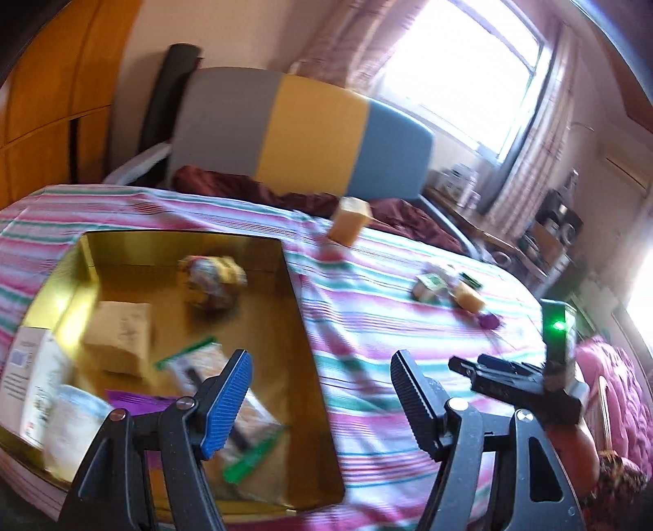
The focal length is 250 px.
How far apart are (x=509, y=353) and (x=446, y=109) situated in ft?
4.985

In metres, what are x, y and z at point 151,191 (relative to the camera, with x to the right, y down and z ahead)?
(-0.341, -0.188, 0.397)

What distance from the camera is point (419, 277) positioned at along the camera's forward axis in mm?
396

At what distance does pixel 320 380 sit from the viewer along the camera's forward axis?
0.551ft

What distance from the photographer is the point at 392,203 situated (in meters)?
0.730

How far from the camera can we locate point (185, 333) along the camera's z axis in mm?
221

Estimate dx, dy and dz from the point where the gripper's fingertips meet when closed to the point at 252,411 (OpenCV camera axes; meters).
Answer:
(-0.048, 0.054, 0.027)

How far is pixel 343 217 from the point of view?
0.403m

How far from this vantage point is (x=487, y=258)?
1.142m

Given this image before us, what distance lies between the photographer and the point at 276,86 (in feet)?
2.424

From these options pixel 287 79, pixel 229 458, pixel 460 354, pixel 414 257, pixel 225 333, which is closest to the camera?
pixel 229 458

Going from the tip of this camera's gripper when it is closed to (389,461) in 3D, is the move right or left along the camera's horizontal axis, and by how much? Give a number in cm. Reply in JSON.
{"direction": "right", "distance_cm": 6.0}

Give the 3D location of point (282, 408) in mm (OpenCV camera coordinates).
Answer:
(-33, 106, 197)

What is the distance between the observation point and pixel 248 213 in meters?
0.438

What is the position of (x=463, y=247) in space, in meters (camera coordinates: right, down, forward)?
(0.543, -0.144, 0.834)

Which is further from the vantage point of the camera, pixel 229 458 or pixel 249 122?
pixel 249 122

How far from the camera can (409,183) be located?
104.8 centimetres

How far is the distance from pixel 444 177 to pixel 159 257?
1555mm

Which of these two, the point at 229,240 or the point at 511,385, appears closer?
the point at 511,385

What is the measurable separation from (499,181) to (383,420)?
194.6cm

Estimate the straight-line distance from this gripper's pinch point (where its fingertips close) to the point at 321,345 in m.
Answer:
0.130

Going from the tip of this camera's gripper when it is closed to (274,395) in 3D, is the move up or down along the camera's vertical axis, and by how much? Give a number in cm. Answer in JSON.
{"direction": "down", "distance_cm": 6.2}

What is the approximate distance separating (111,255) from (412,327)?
0.419m

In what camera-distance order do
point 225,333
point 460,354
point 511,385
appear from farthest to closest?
point 460,354 → point 225,333 → point 511,385

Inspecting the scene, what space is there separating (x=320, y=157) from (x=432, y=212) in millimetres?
545

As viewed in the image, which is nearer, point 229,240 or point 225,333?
point 225,333

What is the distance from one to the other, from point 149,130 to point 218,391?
3.818 feet
